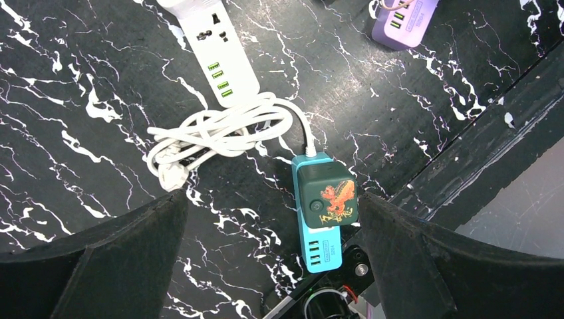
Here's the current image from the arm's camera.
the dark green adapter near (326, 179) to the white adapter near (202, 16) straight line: 209 millimetres
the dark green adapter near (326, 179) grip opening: 57 millimetres
